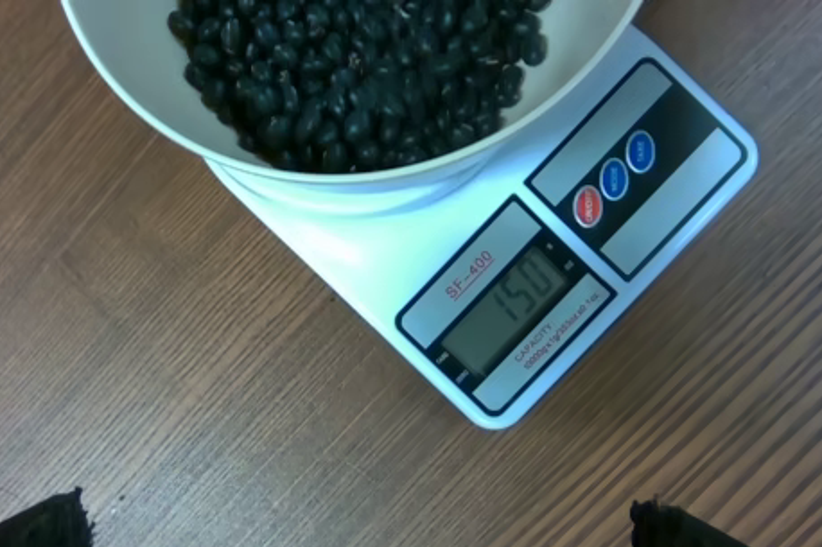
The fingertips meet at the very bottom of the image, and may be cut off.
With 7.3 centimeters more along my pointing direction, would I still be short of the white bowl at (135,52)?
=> Yes.
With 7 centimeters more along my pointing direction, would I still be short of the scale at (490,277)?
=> Yes.
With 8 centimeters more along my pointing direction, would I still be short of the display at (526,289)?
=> Yes.
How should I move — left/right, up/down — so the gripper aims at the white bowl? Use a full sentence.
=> Lining up the fingers on the white bowl means moving them 7.3 centimeters left and 6.9 centimeters up.
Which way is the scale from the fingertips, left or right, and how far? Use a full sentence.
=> Compared with the fingertips, the scale sits off to the side by 4.4 centimeters right.
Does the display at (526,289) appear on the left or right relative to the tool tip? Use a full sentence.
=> To center on the display at (526,289), the arm must translate right.
